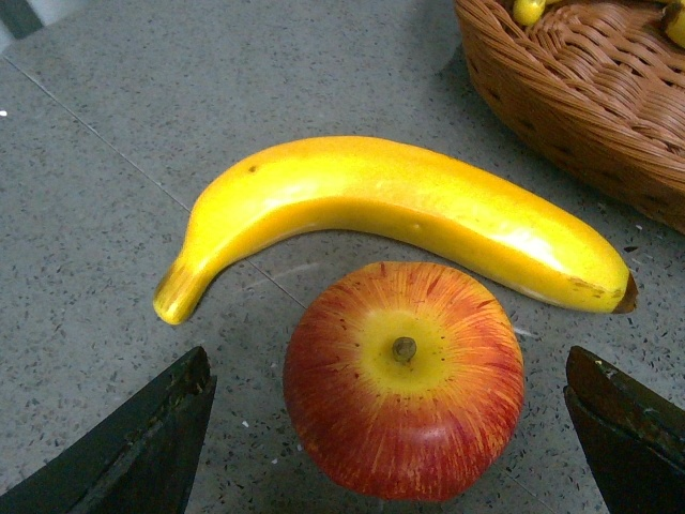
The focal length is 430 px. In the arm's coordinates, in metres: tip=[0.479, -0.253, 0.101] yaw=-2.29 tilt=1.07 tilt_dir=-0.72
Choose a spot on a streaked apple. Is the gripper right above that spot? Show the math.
Streaked apple: at (402, 380)
Going straight down, the gripper lands at: (377, 360)
Offset right in the picture ≈ 0.006 m
Offset up in the picture ≈ -0.005 m
Picture right, in the arm's axes = (cos(yaw), sin(yaw)) = (cos(-2.29), sin(-2.29)) = (-0.659, -0.752)
Picture up, in the arm's axes = (-sin(yaw), cos(yaw)) = (0.752, -0.659)
Move = offset right * picture right + offset up * picture up = 0.006 * (-0.659, -0.752) + (-0.005) * (0.752, -0.659) = (-0.008, -0.001) m
Target = tip + move = (0.479, -0.253) + (-0.008, -0.001) = (0.471, -0.254) m
Distance to move = sqrt((-0.008)^2 + (-0.001)^2) = 0.008 m
Lined up (within 0.02 m)? 0.008 < 0.02, so yes
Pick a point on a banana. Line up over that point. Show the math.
Banana: at (407, 221)
Going straight down, the gripper lands at: (377, 360)
Offset right in the picture ≈ 0.018 m
Offset up in the picture ≈ 0.072 m
Picture right, in the arm's axes = (cos(yaw), sin(yaw)) = (cos(-2.29), sin(-2.29)) = (-0.659, -0.752)
Picture up, in the arm's axes = (-sin(yaw), cos(yaw)) = (0.752, -0.659)
Move = offset right * picture right + offset up * picture up = 0.018 * (-0.659, -0.752) + 0.072 * (0.752, -0.659) = (0.042, -0.061) m
Target = tip + move = (0.479, -0.253) + (0.042, -0.061) = (0.521, -0.314) m
Distance to move = sqrt(0.042^2 + (-0.061)^2) = 0.074 m
Lined up to begin with (within 0.02 m)? 0.074 >= 0.02, so no
